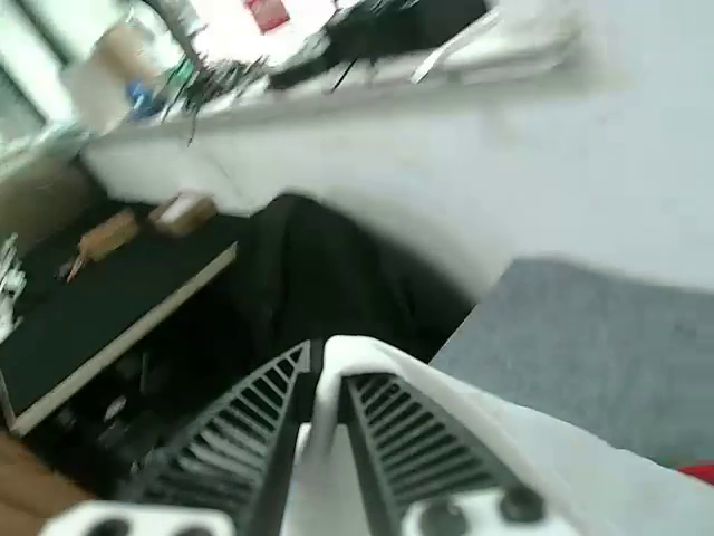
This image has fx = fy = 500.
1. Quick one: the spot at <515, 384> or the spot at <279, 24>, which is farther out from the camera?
The spot at <279, 24>
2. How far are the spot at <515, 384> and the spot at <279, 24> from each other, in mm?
About 775 millimeters
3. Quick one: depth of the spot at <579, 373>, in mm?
About 461 millimeters
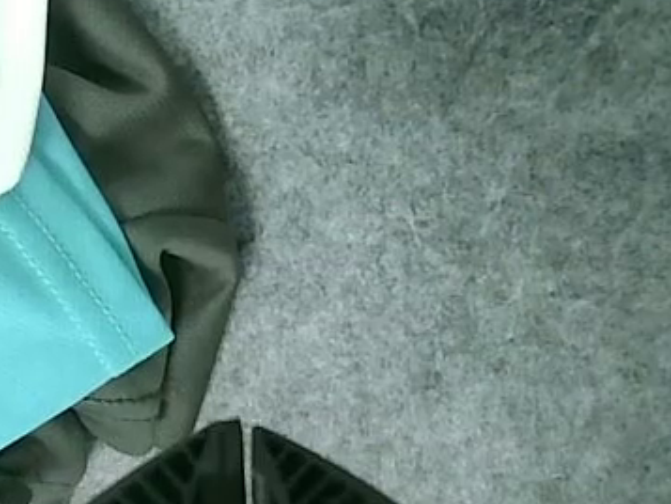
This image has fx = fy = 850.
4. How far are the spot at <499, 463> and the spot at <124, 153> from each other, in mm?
About 134 millimeters
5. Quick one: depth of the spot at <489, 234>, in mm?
About 231 millimeters
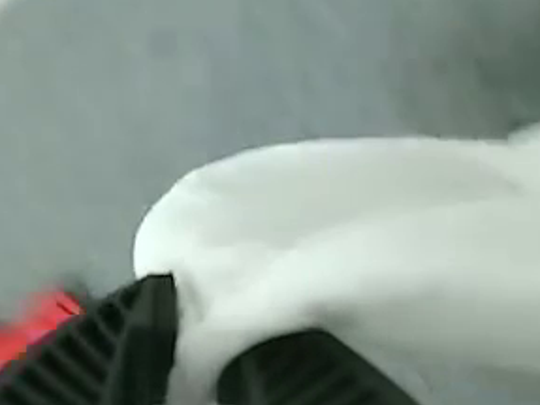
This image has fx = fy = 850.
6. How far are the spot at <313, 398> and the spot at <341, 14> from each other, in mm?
About 305 millimeters
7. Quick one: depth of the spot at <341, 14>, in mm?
About 387 millimeters
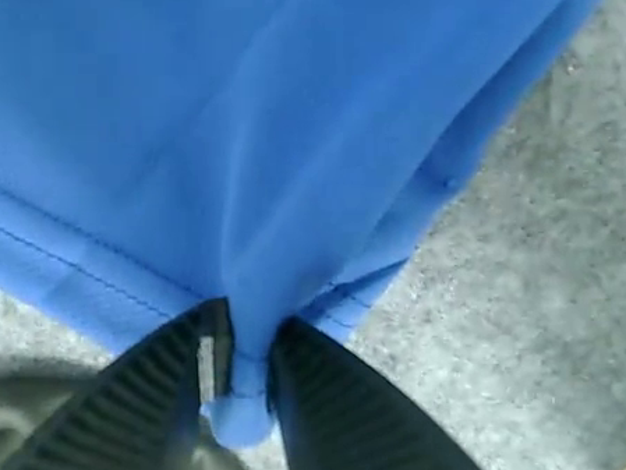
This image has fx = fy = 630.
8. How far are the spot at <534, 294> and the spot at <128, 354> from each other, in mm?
About 128 millimeters
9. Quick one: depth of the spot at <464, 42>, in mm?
About 135 millimeters
